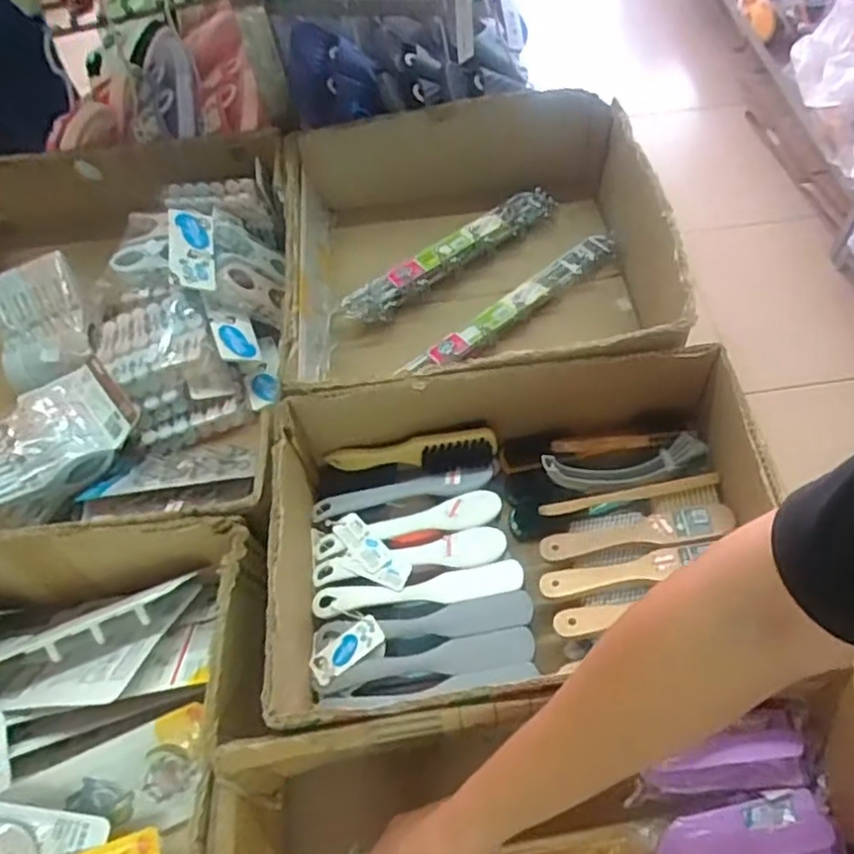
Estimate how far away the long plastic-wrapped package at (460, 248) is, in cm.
90.2
